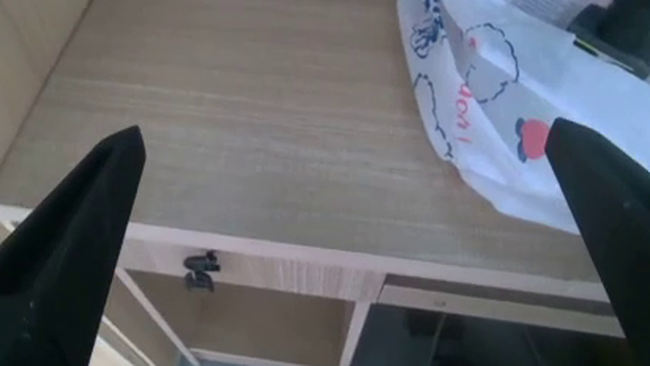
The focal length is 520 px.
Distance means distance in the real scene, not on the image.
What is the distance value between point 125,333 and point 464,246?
519 millimetres

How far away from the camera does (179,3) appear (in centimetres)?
49.5

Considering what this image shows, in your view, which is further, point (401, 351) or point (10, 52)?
point (401, 351)

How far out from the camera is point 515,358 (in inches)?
39.65

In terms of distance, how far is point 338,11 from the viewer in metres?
0.501

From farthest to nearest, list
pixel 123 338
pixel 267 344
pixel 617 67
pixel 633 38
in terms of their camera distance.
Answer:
pixel 267 344
pixel 123 338
pixel 633 38
pixel 617 67

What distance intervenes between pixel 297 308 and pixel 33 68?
2.078 ft

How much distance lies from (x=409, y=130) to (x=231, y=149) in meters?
0.145

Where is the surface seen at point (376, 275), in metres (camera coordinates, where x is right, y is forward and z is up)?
(0.041, 0.433, -0.075)

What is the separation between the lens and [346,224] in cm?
38.0

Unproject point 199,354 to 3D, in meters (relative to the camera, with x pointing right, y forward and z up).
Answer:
(-0.222, 0.918, -0.302)

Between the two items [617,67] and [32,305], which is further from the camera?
[617,67]

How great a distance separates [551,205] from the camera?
0.353 meters

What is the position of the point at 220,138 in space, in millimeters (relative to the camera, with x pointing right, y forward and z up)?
(-85, 414, 36)

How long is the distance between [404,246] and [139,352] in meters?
0.562

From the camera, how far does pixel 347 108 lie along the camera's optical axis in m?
0.437

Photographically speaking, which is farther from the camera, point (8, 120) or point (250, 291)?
point (250, 291)

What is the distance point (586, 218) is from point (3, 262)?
11.5 cm

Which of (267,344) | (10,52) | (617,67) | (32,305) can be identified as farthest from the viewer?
(267,344)

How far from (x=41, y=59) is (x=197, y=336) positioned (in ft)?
1.956

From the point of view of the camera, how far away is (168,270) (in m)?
0.486

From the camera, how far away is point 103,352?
28.22 inches

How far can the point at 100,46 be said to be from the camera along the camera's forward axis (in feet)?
1.507
